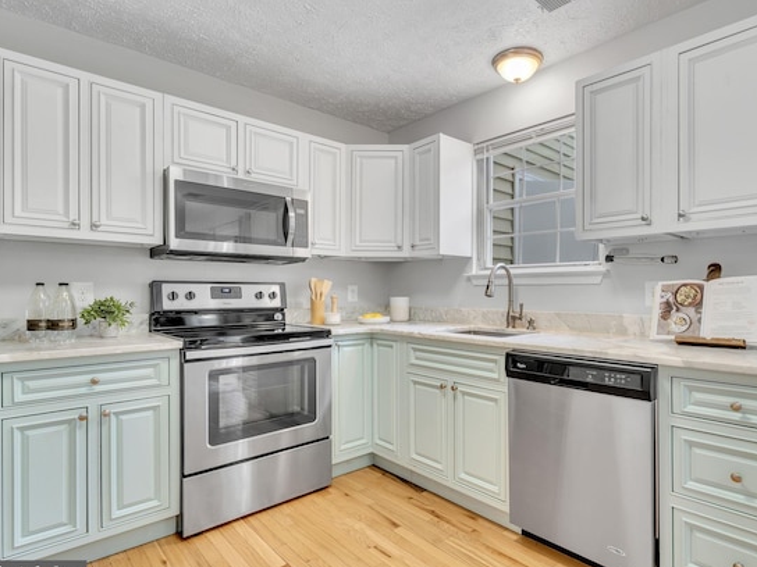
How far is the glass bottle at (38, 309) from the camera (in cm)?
209.6
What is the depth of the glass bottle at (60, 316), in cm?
214.6
